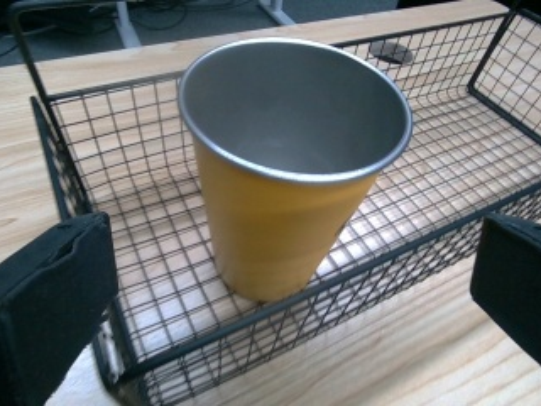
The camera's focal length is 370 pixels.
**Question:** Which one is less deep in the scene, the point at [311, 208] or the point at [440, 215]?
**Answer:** the point at [311, 208]

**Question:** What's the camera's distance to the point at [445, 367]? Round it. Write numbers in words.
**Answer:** nineteen centimetres

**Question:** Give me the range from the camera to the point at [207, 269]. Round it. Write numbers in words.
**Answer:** twenty-one centimetres

